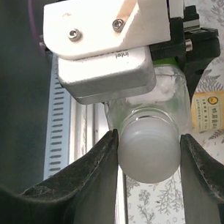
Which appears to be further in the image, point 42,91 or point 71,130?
point 42,91

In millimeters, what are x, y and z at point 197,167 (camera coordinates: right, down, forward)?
(28, 19, 94)

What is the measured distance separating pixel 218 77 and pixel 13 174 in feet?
1.274

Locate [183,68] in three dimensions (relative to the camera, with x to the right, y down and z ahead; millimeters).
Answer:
(51, -31, 200)

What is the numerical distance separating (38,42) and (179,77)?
1.614 ft

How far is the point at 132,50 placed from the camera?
0.123m

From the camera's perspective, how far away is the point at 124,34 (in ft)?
0.380

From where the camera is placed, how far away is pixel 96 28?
0.127m

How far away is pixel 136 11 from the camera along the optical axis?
104 millimetres

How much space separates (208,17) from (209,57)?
0.441m

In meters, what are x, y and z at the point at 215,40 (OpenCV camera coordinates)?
(0.063, -0.044, 0.168)

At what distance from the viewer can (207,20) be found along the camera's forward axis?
22.01 inches

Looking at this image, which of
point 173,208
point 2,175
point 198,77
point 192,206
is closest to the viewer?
point 192,206

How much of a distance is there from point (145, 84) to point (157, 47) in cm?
1.9

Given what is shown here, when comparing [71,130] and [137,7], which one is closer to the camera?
[137,7]

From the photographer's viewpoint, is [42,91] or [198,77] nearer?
[198,77]

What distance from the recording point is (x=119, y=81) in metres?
0.128

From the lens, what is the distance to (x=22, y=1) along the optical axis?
26.75 inches

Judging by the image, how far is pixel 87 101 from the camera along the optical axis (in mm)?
144

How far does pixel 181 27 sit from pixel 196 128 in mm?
333

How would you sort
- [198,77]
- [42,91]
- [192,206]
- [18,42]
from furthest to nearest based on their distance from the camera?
[18,42] > [42,91] > [198,77] > [192,206]

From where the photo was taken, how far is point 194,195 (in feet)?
0.316

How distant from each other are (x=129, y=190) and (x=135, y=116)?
32.3cm
